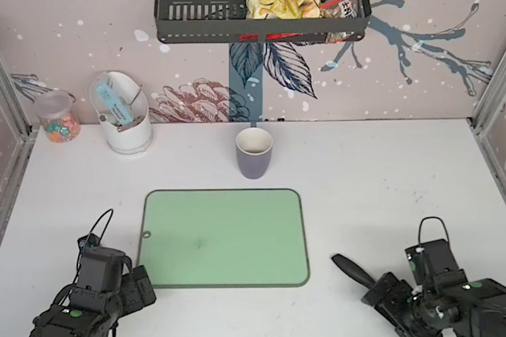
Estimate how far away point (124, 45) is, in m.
1.111
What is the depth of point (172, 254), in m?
0.987
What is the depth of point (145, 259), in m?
0.976
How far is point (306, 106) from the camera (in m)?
1.244
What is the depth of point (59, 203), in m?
1.090
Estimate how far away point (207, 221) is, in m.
1.032
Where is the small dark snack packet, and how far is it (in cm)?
(350, 4), 87.6 cm
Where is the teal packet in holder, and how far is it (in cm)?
(119, 110), 106.0 cm
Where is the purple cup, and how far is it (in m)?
(254, 144), 1.124 m
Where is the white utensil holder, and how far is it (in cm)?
(121, 102), 106.2 cm
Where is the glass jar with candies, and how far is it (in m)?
(59, 113), 1.141 m
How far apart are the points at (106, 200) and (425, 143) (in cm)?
77.8
